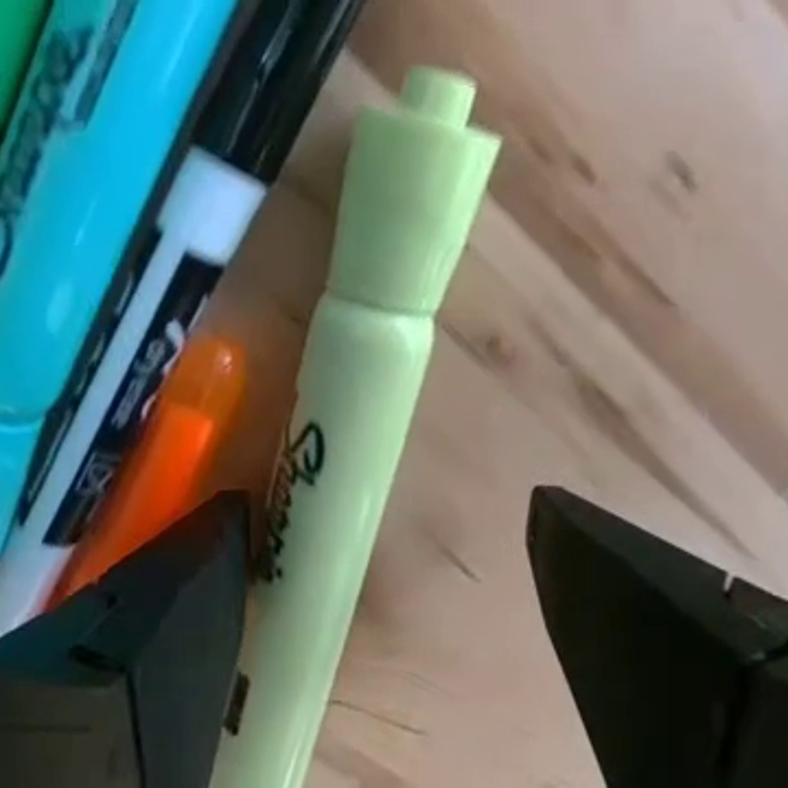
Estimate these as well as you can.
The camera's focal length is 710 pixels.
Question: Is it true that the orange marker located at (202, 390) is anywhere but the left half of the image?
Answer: no

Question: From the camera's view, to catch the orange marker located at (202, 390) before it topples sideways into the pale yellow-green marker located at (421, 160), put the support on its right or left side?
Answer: right

